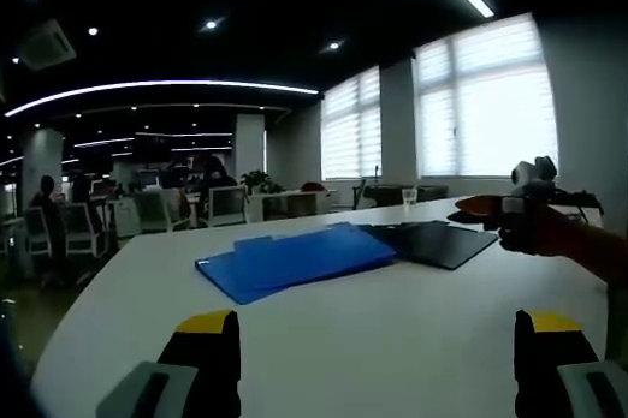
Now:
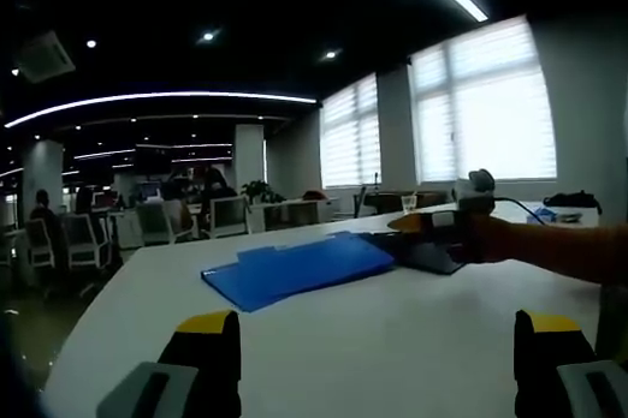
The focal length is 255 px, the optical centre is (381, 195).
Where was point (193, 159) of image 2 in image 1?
[192, 148]
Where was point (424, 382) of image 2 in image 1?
[427, 382]
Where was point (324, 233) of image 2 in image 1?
[323, 224]
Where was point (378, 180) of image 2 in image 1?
[378, 173]
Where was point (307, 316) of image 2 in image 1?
[304, 309]
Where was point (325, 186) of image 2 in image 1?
[325, 178]
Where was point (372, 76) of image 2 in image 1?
[375, 69]
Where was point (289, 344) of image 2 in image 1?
[285, 338]
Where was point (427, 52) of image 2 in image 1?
[432, 46]
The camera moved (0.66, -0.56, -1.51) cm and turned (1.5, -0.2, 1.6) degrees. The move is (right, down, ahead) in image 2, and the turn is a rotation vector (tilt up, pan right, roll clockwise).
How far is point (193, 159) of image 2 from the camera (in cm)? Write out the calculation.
In image 1: (192, 148)
Lens distortion: too large to triangulate
Estimated depth ≈ 568.6 cm
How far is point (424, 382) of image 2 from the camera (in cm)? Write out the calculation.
In image 1: (427, 382)
Lens distortion: too large to triangulate
Estimated depth ≈ 20.0 cm
